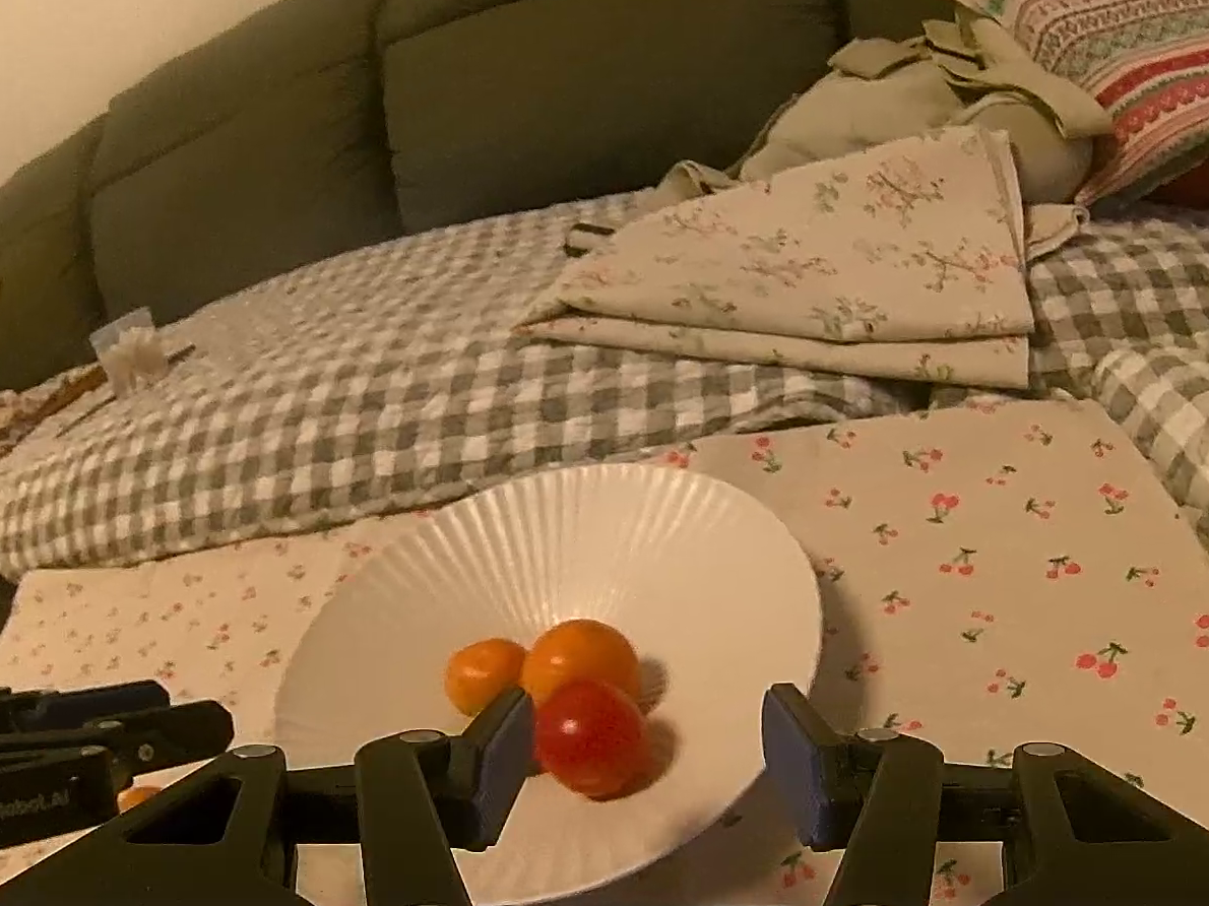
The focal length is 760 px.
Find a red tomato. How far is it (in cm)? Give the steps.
Pixel: (588, 728)
Edges: (549, 697), (635, 779)
Apparent size = sqrt((635 - 549)**2 + (779 - 697)**2) = 119 px
Real size ~ 3.8 cm
Depth = focal length * real size / apparent size = 760 * 3.8 / 119 = 24.3 cm
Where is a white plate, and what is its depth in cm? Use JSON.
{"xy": [679, 558], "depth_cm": 31.3}
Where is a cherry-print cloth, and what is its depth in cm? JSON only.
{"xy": [1012, 581], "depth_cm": 27.0}
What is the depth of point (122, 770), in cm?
16.3
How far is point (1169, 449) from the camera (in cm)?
26.8
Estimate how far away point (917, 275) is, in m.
0.417
